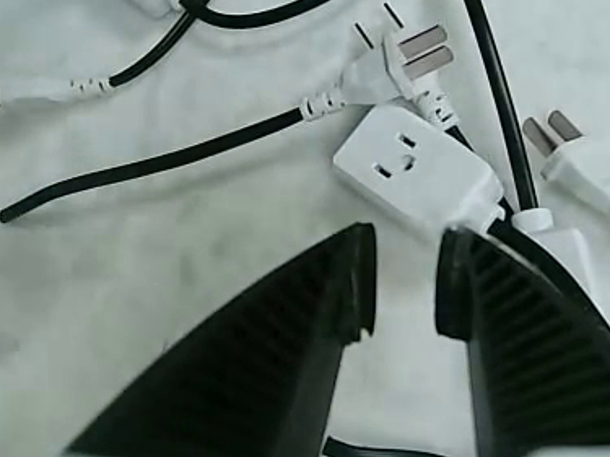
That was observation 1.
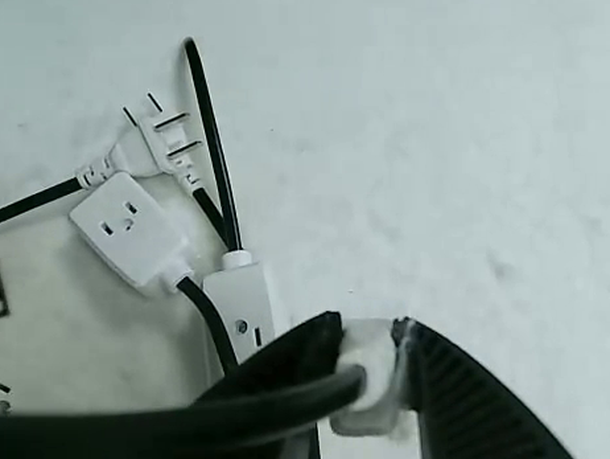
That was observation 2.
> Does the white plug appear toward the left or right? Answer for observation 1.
Right.
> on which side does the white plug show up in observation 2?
Left.
